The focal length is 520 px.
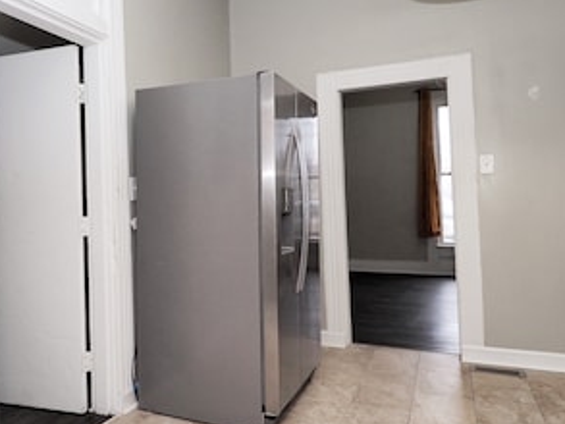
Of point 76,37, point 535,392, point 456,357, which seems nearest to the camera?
point 76,37

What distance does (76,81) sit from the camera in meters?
2.51

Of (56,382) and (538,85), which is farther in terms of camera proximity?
(538,85)

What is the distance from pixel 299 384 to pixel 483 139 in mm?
2029

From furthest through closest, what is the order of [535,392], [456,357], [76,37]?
[456,357] → [535,392] → [76,37]

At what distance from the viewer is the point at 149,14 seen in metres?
2.98

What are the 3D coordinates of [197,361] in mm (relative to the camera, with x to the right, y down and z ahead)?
(-442, 738, 2597)

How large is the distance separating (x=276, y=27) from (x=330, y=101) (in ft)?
2.47

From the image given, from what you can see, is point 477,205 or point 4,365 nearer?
point 4,365

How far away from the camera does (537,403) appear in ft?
10.2

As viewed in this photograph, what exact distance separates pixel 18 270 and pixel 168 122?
1.15 meters

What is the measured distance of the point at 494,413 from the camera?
116 inches

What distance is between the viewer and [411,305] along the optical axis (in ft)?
18.5

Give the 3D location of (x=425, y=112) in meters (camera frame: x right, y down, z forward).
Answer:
(1.83, -1.37, 7.53)

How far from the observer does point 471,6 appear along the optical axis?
3.74m

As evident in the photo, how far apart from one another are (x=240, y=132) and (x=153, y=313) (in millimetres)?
1047

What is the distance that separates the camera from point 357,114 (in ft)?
25.9

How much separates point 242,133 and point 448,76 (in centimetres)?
192

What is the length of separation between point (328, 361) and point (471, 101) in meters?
1.98

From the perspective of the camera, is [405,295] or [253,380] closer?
[253,380]

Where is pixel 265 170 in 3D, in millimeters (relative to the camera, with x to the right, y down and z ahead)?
(-102, -200, 2475)

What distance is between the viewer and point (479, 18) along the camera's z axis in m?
3.73

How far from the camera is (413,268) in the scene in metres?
7.71
